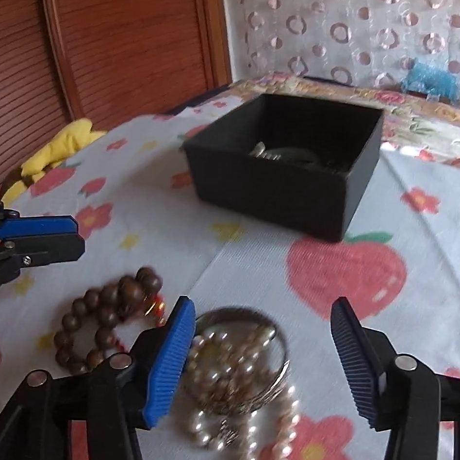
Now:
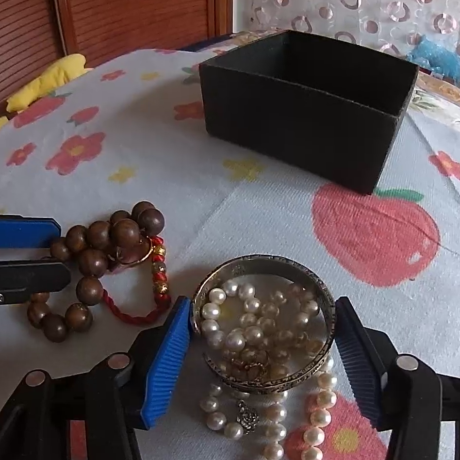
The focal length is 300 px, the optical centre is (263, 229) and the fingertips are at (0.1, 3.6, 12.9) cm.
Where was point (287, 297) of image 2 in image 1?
[253, 340]
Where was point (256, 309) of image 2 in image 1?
[228, 350]
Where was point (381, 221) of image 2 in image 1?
[349, 266]
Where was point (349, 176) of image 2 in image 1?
[318, 229]
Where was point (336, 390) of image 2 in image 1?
[299, 412]
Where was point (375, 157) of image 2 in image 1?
[336, 210]
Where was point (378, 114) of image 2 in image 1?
[333, 175]
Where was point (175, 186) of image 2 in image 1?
[172, 250]
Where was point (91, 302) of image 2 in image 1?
[107, 347]
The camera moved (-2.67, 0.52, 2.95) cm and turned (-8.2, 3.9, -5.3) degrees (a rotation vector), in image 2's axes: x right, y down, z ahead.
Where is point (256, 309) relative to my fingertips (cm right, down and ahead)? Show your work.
Same point in image 1: (228, 350)
Lens distortion: small
With the camera's turn undone = (228, 350) rotated by (8.2, -3.9, 5.3) degrees = (200, 299)
Shift in x = 200 - 256 = -56 px
Pixels from centre = 200 - 263 = -63 px
Depth = (focal length * move right - pixels from centre * move ahead) / shift = (300 * (-2.67) - (-63) * 2.95) / (-56) = (-801 - (-185.85)) / (-56) = -615.15 / (-56) = 11.0 cm
Right of the camera = (x - centre x) * depth / focal length = (256 - 263) * 11.0 / 300 = -0.3 cm
Down from the camera = (y - centre y) * depth / focal length = (309 - 229) * 11.0 / 300 = 2.9 cm
From the fingertips = (right, down, depth) - fingertips = (-0.3, 2.9, 11.0) - (0.1, 3.6, 12.9) = (-0.4, -0.7, -1.9) cm
Between the fingers? maybe
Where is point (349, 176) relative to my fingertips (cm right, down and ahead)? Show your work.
Same point in image 1: (318, 229)
Lens distortion: small
With the camera's turn undone = (318, 229) rotated by (8.2, -3.9, 5.3) degrees = (299, 190)
Shift in x = 299 - 349 = -50 px
Pixels from centre = 299 - 263 = 36 px
Depth = (focal length * move right - pixels from centre * move ahead) / shift = (300 * (-2.67) - 36 * 2.95) / (-50) = (-801 - 106.2) / (-50) = -907.2 / (-50) = 18.1 cm
Right of the camera: about 5.4 cm
Down from the camera: about -3.3 cm
From the fingertips = (right, down, depth) - fingertips = (5.4, -3.3, 18.1) - (0.1, 3.6, 12.9) = (5.3, -6.9, 5.2) cm
Between the fingers? no
